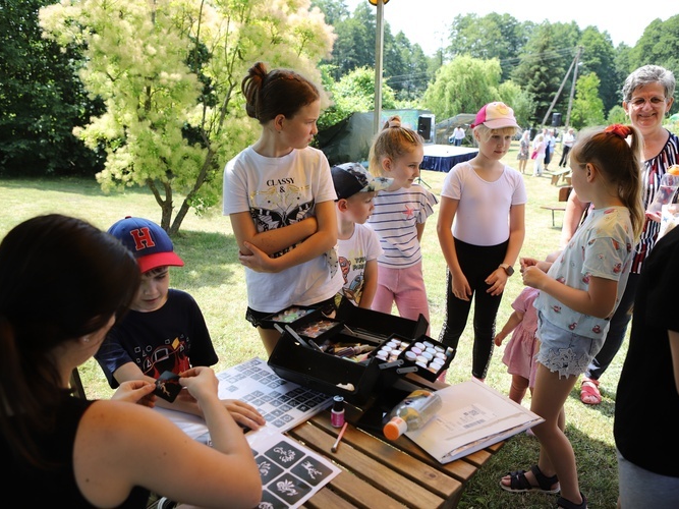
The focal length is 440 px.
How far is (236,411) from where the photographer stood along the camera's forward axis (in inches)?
52.4

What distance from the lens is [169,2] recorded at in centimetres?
620

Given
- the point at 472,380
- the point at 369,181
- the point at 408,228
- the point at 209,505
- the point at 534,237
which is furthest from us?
the point at 534,237

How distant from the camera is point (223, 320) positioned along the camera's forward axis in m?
4.27

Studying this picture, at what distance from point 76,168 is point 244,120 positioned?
30.2ft

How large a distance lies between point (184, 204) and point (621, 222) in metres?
6.45

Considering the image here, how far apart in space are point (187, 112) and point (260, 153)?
5.45 metres

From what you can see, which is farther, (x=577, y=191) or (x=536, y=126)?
(x=536, y=126)

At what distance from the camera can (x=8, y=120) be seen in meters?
11.7

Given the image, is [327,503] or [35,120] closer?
[327,503]

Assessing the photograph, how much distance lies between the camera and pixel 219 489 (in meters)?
0.86

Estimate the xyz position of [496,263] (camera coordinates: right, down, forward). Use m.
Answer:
(0.93, 0.05, 2.63)

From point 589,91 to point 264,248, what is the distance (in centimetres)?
4360

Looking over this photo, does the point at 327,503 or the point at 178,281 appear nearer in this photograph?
the point at 327,503

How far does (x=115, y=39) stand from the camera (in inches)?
224

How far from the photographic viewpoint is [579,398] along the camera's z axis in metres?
2.97

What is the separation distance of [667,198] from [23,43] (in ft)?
49.1

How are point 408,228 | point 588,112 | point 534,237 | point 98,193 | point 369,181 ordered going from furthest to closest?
1. point 588,112
2. point 98,193
3. point 534,237
4. point 408,228
5. point 369,181

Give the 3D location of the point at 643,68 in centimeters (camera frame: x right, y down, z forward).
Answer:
(168, -103, 244)

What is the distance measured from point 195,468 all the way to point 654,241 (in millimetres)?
2623

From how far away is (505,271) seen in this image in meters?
2.56

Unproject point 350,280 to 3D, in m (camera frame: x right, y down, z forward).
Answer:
(0.06, 0.14, 2.34)

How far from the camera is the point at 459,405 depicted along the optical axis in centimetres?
145
